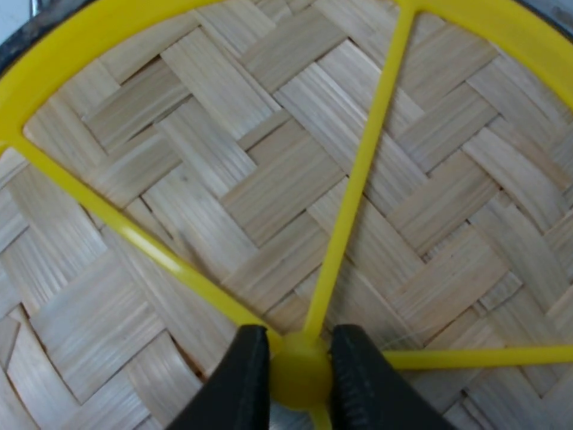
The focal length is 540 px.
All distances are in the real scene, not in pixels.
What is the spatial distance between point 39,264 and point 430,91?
0.100 m

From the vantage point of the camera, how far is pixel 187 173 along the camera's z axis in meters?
0.130

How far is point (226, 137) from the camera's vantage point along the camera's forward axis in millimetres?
132

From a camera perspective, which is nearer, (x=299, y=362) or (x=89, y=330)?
(x=299, y=362)

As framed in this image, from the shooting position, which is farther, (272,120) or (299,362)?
(272,120)

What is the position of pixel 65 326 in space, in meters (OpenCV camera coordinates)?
(-0.050, 0.026, 0.123)

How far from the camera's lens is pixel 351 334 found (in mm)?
108

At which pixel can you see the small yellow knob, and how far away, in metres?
(299, 373), 0.101 metres

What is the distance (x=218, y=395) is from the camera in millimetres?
84

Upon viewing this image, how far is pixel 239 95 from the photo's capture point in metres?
0.137

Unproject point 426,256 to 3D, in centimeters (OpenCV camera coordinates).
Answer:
(3.1, 0.9, 12.0)

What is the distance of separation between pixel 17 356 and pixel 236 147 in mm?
70

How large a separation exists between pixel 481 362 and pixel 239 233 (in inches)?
2.37

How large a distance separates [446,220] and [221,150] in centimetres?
5.5

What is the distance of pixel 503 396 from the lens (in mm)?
118

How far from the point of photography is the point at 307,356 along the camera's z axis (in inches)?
4.01

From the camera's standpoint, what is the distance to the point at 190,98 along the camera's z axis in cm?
13.6
